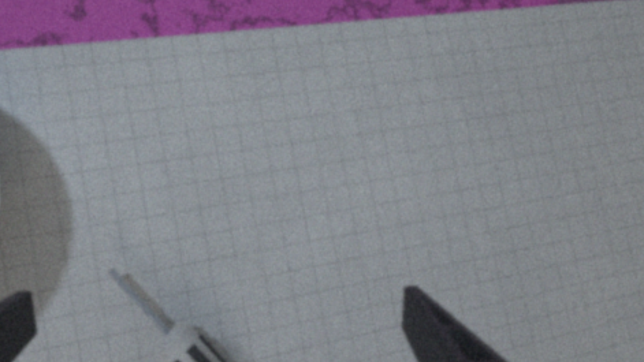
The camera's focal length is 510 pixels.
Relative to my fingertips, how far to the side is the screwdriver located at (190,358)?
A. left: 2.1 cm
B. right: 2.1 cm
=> A. left: 2.1 cm
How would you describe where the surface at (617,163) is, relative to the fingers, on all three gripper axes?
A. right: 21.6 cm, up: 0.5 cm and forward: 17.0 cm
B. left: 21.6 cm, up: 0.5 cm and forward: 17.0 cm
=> A. right: 21.6 cm, up: 0.5 cm and forward: 17.0 cm
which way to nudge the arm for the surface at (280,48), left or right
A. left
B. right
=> B. right
